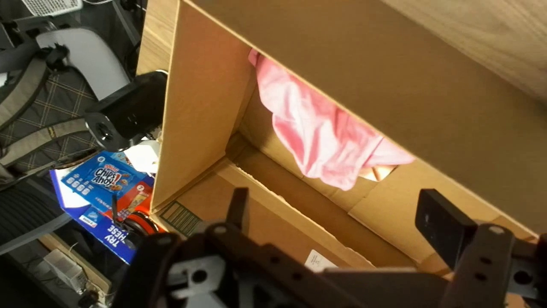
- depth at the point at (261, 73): 40.9 centimeters
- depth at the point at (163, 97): 68.0 centimeters
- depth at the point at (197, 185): 54.6 centimeters
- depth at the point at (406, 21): 40.1 centimeters
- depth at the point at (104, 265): 201.7 centimeters
